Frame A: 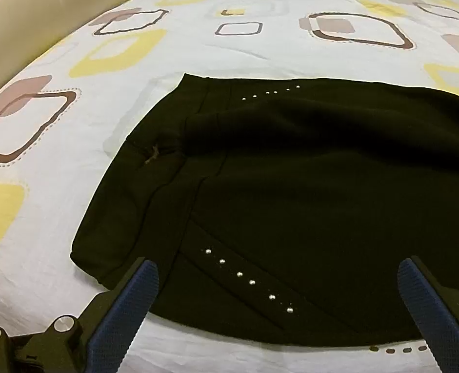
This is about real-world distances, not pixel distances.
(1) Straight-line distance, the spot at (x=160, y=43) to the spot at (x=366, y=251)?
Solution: 63.2 centimetres
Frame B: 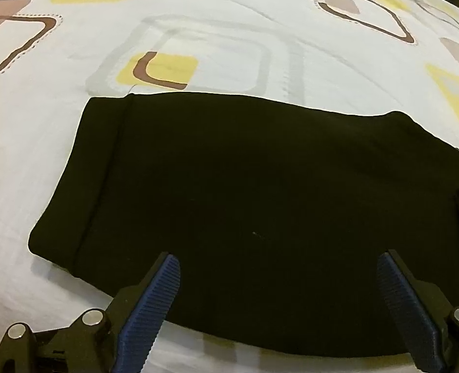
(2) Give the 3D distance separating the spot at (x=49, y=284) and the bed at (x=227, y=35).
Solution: 37.2 centimetres
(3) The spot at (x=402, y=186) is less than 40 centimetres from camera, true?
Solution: Yes
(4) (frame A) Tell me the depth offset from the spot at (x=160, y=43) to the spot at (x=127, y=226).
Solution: -38.6 centimetres
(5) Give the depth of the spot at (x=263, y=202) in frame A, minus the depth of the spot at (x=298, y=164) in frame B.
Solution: 3.4 centimetres
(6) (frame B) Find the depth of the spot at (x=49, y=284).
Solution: 17.3 centimetres
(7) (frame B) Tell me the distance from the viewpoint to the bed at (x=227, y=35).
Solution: 38.8 centimetres
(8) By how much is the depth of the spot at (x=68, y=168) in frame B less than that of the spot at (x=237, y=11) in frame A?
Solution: 56.9 centimetres
